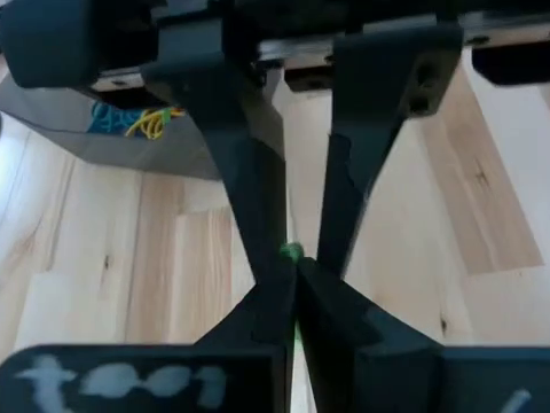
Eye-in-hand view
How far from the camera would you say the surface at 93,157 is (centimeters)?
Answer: ~31.4 cm
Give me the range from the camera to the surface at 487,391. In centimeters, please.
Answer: ~3.7 cm
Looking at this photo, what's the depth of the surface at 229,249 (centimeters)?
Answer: ~25.2 cm
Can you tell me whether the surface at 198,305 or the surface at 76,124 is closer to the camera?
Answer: the surface at 198,305
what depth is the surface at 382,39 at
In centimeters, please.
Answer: ~8.4 cm
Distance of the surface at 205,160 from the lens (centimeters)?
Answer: ~25.9 cm
